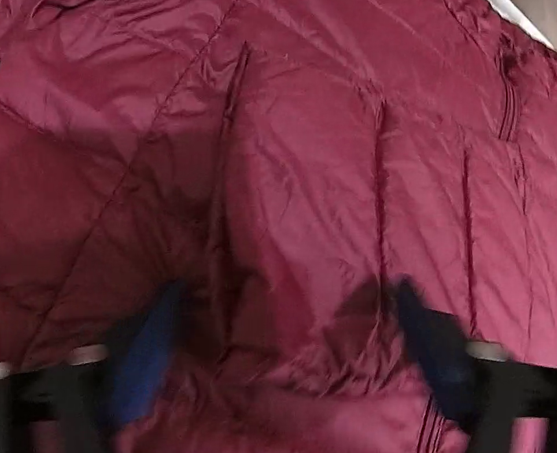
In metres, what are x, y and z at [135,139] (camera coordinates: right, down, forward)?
(-0.056, -0.032, 0.127)

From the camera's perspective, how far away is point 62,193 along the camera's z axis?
116 millimetres

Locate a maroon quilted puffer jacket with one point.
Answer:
(264,111)

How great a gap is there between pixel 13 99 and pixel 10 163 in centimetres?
3.1

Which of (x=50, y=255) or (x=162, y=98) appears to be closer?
(x=50, y=255)

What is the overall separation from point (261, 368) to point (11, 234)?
0.103m

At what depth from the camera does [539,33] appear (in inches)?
12.29

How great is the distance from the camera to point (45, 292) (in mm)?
104

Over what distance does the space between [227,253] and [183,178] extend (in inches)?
1.27

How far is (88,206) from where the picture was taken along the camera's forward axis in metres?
0.117

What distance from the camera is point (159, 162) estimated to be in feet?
0.418

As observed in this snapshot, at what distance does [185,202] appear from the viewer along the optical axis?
0.126 metres

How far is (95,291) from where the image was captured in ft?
0.352

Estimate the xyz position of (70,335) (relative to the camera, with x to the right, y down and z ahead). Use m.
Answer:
(-0.068, 0.037, 0.099)

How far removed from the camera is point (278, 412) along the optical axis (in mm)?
116
